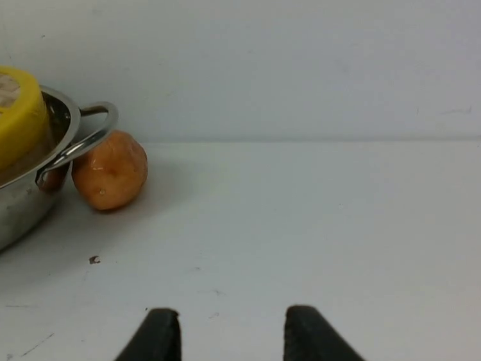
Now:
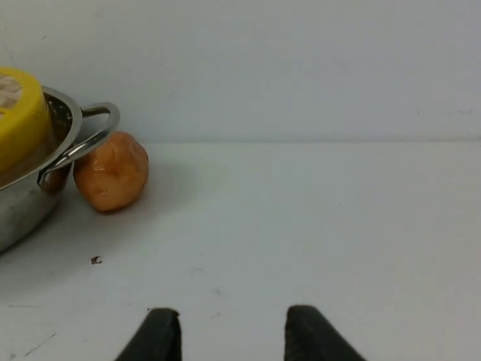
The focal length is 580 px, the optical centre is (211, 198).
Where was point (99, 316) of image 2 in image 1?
[97, 316]
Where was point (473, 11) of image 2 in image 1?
[473, 9]
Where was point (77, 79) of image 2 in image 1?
[75, 78]
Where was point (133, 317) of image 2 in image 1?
[131, 317]
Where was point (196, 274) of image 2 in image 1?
[195, 274]
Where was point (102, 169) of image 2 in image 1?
[100, 168]
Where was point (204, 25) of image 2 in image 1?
[203, 24]
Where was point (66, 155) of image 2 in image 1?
[64, 154]
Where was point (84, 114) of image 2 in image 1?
[82, 113]
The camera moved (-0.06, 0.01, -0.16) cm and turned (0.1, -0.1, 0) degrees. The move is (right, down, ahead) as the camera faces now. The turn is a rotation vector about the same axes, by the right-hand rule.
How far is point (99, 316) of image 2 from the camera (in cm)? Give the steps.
Same point in image 1: (97, 316)
Lens distortion: small
With the camera's turn undone = (97, 316) rotated by (-0.1, 0.1, 0) degrees = (98, 317)
Parallax in x = 98 - 99 = -1 px, too small to triangulate
Depth by eye: about 36.6 cm
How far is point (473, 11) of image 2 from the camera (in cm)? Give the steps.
Same point in image 1: (473, 9)
Lens distortion: small
With the camera's turn undone = (473, 9) rotated by (-0.1, 0.1, 0) degrees = (474, 10)
Parallax in x = 474 - 473 = 1 px, too small to triangulate
Depth by eye: about 46.9 cm
